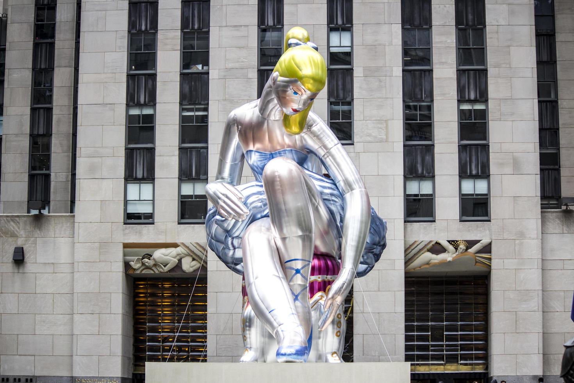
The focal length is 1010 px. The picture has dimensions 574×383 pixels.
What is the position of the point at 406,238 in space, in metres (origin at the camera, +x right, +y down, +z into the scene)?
(3.99, 1.58, 33.81)

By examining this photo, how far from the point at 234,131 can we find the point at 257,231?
1880 mm

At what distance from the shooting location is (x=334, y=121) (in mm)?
34406

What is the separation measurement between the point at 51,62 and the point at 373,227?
2585 cm

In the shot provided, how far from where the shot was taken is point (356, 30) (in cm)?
3459

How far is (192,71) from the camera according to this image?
1380 inches

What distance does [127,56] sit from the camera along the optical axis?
35.3 meters

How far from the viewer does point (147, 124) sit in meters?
35.1

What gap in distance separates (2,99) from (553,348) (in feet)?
73.5

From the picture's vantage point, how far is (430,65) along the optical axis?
3478 centimetres

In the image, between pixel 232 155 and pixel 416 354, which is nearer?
pixel 232 155

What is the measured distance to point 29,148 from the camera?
125ft

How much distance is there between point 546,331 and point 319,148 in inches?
833

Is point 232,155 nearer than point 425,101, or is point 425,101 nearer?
point 232,155

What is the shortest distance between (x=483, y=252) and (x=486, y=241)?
1.24 ft

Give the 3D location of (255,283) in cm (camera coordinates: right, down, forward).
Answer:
(-44, 127, 1402)

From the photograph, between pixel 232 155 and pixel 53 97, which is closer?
pixel 232 155

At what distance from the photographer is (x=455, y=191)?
34031 mm

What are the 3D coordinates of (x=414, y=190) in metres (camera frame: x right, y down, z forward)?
(4.31, -0.05, 34.34)

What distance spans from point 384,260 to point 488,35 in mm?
8567

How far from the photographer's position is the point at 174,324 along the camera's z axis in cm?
3572
